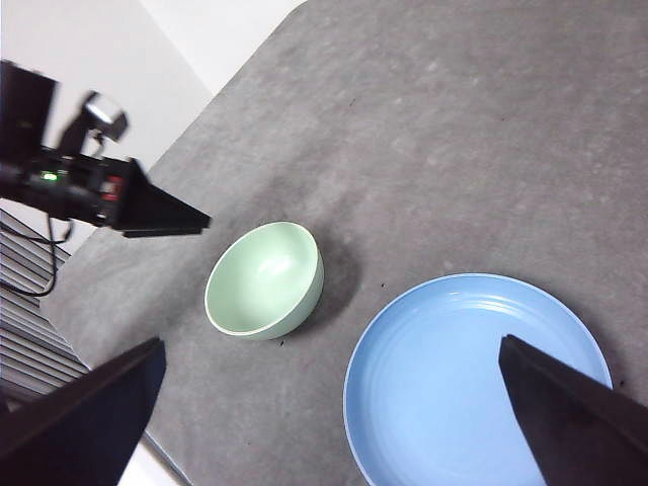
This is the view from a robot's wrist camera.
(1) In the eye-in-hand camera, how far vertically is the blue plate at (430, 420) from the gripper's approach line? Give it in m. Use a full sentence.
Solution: On the wrist cam picture, the blue plate is away from where the fingers aim, vertically, by 0.194 meters down.
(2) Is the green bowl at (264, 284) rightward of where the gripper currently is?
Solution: no
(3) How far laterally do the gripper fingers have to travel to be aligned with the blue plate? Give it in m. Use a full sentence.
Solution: To line the gripper up with the blue plate, it needs to move 0.078 meters right.
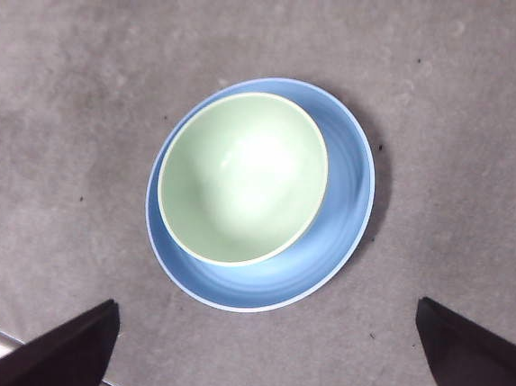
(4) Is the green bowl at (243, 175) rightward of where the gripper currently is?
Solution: no
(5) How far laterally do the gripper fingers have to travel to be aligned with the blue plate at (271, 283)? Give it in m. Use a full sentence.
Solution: To line the gripper up with the blue plate, it needs to move 0.003 meters right.
